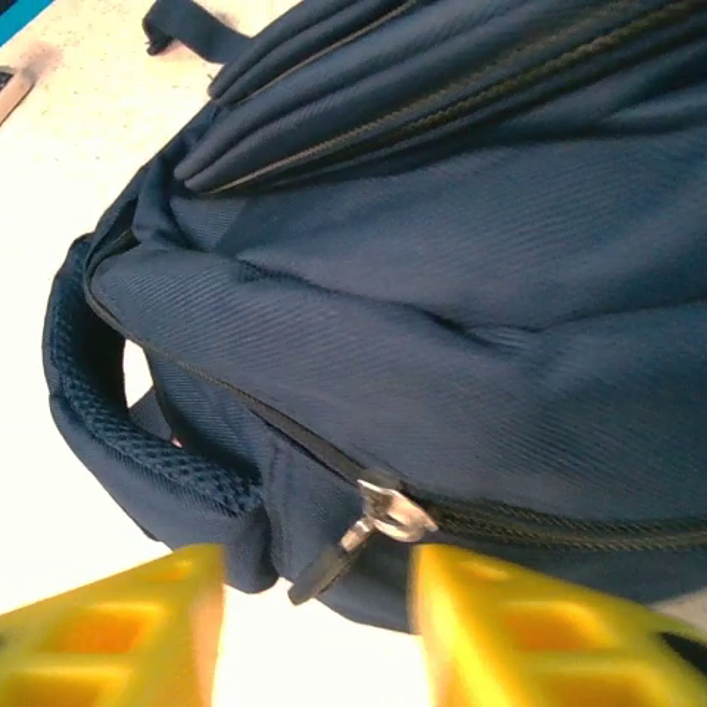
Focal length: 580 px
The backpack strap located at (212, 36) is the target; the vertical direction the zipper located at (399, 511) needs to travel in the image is up.
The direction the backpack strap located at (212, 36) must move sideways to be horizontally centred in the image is right.
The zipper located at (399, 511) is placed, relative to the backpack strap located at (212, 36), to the right in this shot.
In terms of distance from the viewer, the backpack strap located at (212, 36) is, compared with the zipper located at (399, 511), farther.
